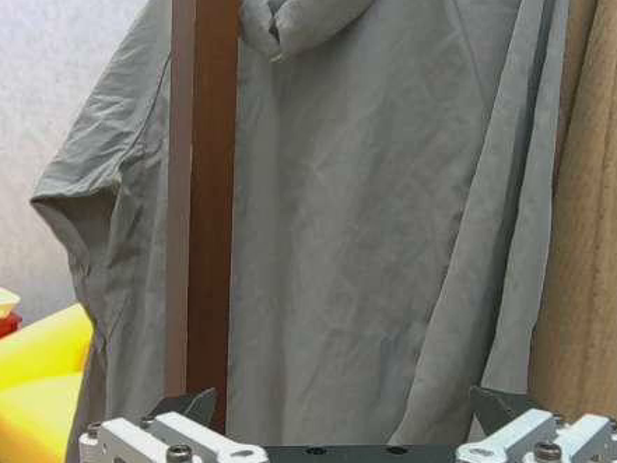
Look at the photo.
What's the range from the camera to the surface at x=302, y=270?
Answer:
39.1 cm.
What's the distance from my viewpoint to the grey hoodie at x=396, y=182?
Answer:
35.0 cm.
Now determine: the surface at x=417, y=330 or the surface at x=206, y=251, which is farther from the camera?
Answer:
The surface at x=206, y=251.
